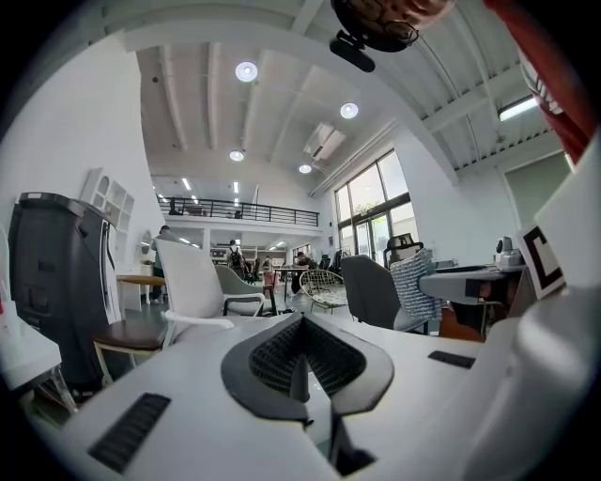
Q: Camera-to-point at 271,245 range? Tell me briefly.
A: It's about 6.07 metres away.
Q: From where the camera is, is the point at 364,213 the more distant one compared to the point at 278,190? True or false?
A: False
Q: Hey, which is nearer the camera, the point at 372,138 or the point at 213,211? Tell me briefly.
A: The point at 372,138 is the nearer one.
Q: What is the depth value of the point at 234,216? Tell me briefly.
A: Its depth is about 5.11 metres.
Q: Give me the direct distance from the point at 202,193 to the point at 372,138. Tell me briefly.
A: About 6.11 metres apart.
